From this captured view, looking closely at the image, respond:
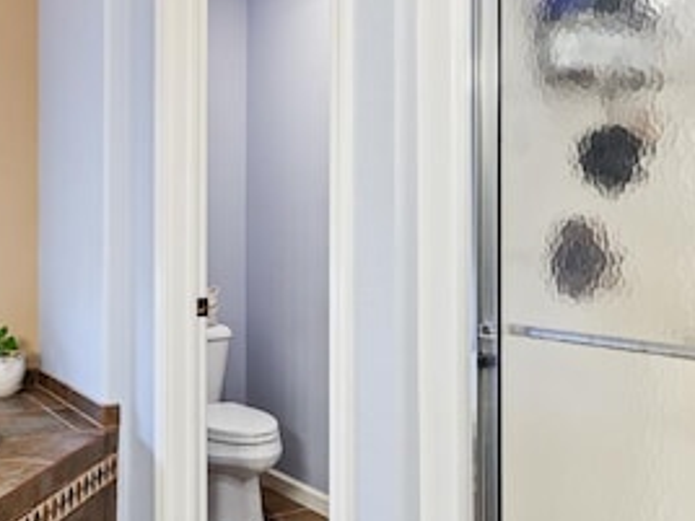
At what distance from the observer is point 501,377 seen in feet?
5.01

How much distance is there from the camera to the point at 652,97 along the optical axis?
1293 mm

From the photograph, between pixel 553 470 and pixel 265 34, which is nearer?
pixel 553 470

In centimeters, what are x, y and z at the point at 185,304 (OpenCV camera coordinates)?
(-49, 13, 241)

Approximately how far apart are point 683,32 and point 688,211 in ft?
0.82

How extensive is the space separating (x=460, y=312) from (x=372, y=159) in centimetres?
35

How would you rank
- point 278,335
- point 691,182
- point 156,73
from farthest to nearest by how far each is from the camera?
point 278,335 → point 156,73 → point 691,182

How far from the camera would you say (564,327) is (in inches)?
56.6

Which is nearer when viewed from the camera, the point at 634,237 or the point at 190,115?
the point at 634,237

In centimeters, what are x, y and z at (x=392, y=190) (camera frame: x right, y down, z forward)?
(8, -13, 161)

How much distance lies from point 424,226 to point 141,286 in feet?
4.19

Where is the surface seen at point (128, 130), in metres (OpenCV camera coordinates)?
(-0.72, -0.42, 2.58)

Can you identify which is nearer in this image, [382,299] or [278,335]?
[382,299]

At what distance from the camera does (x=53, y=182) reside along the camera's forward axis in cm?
304

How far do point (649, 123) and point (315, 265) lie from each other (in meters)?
2.22

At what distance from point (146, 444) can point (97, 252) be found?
660mm

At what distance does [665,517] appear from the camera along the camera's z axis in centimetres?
129

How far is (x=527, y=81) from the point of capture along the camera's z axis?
147cm

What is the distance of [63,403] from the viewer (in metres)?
2.82

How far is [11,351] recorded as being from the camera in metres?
2.96

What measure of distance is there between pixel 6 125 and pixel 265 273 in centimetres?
131

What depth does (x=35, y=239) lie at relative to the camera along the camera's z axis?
3.18 meters

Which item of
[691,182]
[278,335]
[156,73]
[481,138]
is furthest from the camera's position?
[278,335]
